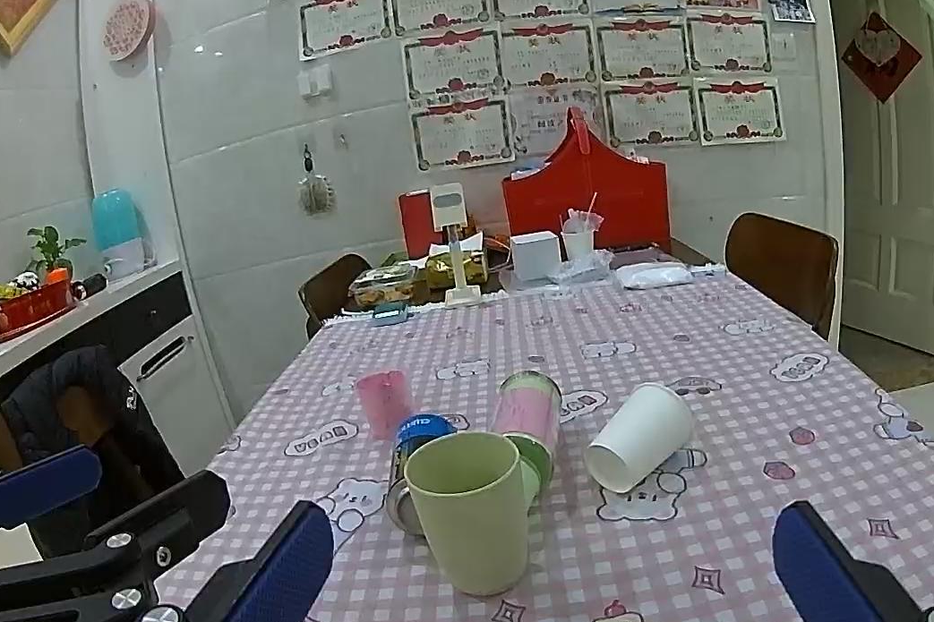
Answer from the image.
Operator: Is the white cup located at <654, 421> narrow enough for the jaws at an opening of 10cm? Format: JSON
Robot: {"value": true}
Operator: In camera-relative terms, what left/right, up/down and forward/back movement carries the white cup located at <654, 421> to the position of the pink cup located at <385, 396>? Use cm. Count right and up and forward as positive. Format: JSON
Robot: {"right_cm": -27.5, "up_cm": 1.1, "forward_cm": 11.3}
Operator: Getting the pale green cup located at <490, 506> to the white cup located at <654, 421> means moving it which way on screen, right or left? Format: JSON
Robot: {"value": "right"}
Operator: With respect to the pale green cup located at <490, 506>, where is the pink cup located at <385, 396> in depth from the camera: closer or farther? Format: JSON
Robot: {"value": "farther"}
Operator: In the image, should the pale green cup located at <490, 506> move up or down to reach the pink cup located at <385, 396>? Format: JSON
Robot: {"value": "up"}
